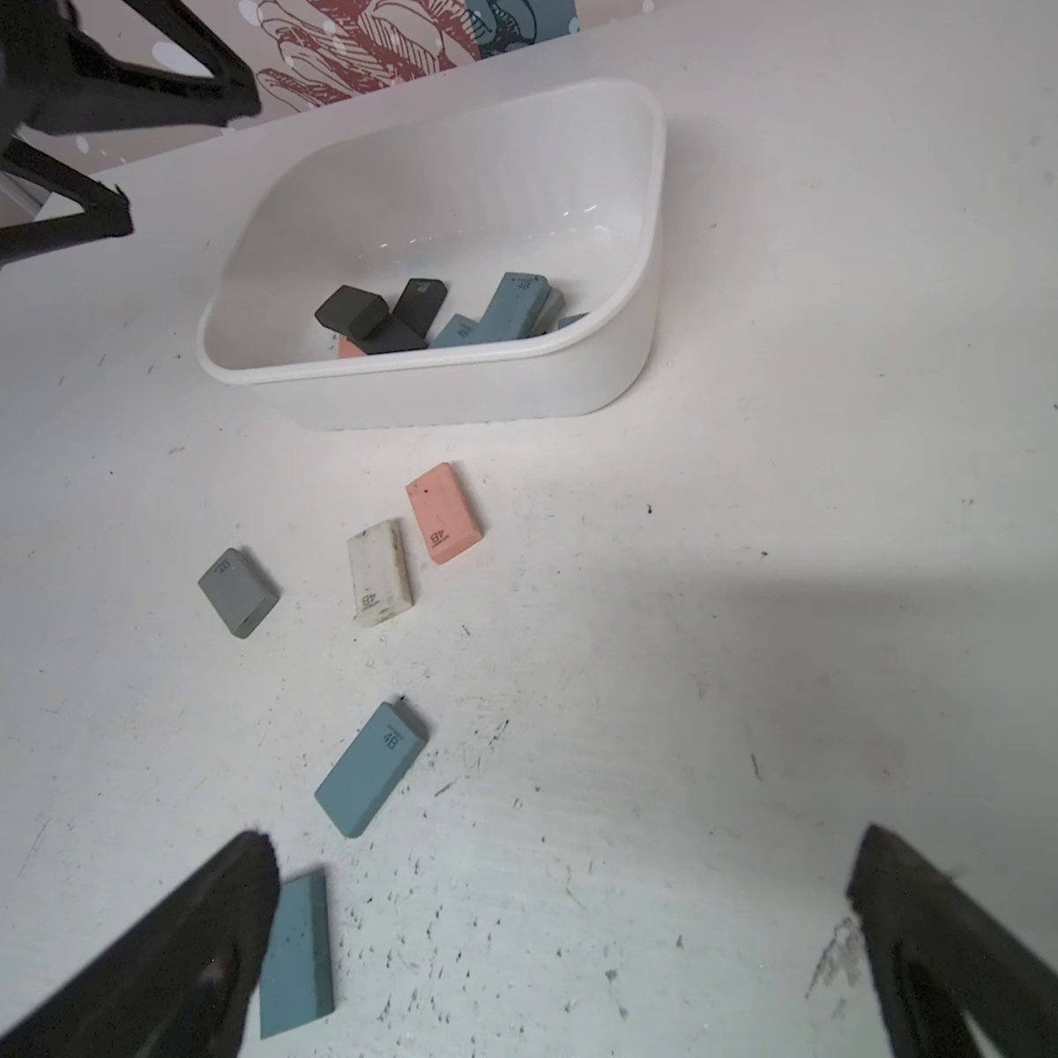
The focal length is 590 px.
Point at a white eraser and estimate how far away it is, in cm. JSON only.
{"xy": [377, 553], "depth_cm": 28.9}
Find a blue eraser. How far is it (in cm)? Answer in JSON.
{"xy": [377, 758], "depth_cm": 24.5}
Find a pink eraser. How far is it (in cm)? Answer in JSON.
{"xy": [448, 526], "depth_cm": 28.3}
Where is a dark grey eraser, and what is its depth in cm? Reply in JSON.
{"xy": [236, 589], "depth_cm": 30.8}
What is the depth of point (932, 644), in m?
0.21
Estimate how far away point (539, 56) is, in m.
0.45
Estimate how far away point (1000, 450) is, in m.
0.23
